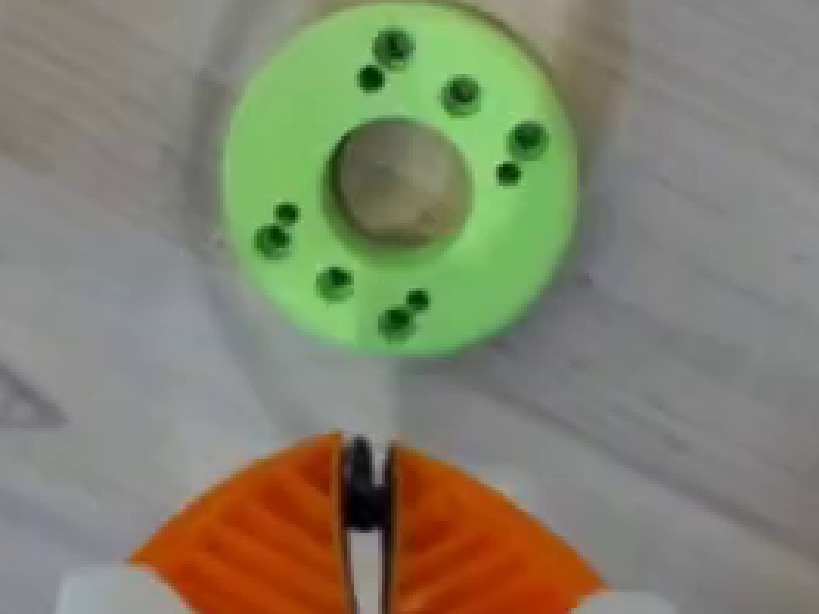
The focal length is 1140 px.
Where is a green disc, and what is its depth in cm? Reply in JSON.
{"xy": [407, 60], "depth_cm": 27.2}
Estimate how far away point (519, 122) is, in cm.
27.2
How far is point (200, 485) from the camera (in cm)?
35.1
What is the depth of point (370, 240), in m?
0.300
